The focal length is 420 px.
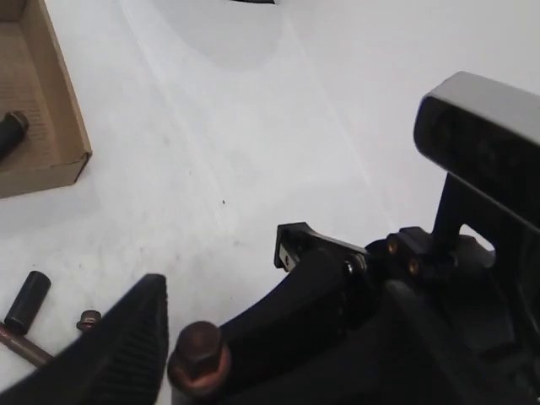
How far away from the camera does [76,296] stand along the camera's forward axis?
0.31 meters

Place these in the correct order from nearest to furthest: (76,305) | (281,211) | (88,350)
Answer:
(88,350) → (76,305) → (281,211)

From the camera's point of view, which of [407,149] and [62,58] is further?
[407,149]

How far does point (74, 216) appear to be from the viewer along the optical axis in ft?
1.10

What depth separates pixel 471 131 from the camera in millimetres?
141

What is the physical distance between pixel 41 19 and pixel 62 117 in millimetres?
89

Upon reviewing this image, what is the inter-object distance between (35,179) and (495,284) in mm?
294

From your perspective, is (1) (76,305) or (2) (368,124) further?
(2) (368,124)

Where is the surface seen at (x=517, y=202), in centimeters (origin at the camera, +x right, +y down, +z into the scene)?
(7.9, 0.6, 13.5)

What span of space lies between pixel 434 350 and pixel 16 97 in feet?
1.22

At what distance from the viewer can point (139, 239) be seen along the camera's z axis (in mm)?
361

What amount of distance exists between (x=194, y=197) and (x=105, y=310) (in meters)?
0.32

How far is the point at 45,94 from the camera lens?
350 millimetres

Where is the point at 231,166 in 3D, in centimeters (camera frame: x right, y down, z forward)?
(-4.4, -2.0, 46.7)

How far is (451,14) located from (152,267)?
0.42 metres

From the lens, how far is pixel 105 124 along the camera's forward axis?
39.0 cm

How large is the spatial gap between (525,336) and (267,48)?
555 mm

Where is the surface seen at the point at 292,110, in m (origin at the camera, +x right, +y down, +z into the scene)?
(0.031, -0.106, 0.590)

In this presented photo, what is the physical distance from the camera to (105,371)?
0.269ft

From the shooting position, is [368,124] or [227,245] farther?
[368,124]

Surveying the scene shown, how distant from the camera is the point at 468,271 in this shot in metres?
0.16

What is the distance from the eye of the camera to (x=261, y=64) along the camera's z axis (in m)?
0.60

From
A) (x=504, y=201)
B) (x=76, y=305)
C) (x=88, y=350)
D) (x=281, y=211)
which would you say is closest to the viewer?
(x=88, y=350)
